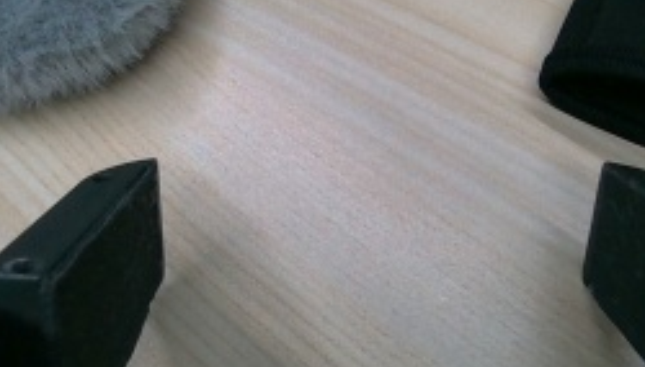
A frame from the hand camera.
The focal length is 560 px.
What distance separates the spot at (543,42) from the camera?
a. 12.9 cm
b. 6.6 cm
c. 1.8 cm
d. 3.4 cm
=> a
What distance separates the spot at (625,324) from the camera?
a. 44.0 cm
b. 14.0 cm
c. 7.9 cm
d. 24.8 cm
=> c
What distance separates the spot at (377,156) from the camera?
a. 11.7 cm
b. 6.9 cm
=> a
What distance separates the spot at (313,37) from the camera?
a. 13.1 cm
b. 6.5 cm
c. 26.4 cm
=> a
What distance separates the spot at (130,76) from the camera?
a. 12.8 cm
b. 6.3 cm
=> a
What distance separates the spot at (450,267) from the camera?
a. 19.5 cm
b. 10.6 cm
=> b
